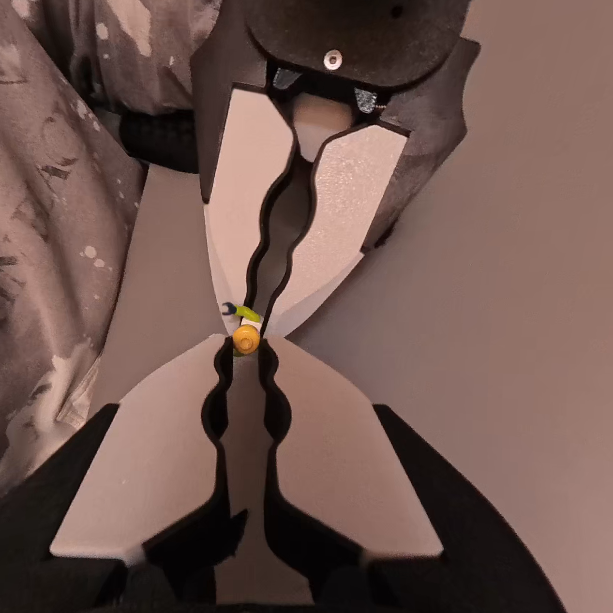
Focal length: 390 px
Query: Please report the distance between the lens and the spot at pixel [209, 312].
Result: The depth is 28.2 cm.
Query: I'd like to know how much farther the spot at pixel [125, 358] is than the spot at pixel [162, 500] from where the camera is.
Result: Looks like 24.2 cm.
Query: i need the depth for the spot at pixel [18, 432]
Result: The depth is 27.8 cm.
